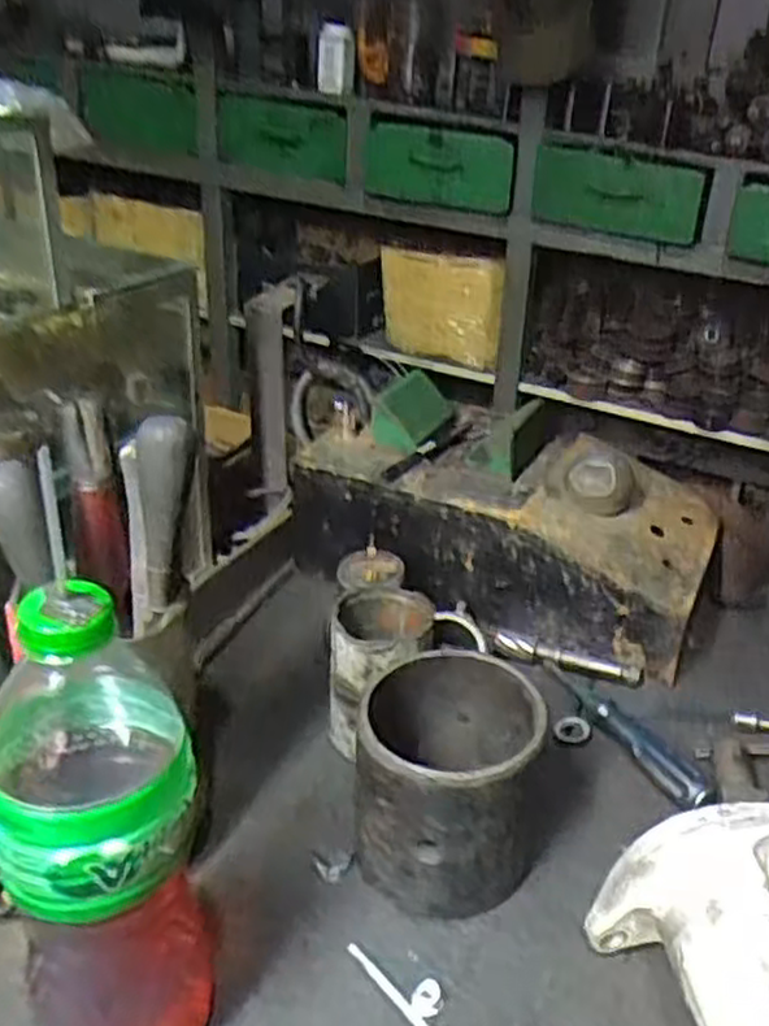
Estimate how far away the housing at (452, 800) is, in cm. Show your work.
Endpoints: (452, 648), (452, 918)
Physical size: about 16.4 cm
Size in the image = 918 - 648 = 270 px
Focal length: about 910 px
Distance from the camera = focal length * physical size / size in the image = 910 * 16.4 / 270 = 55.3 cm
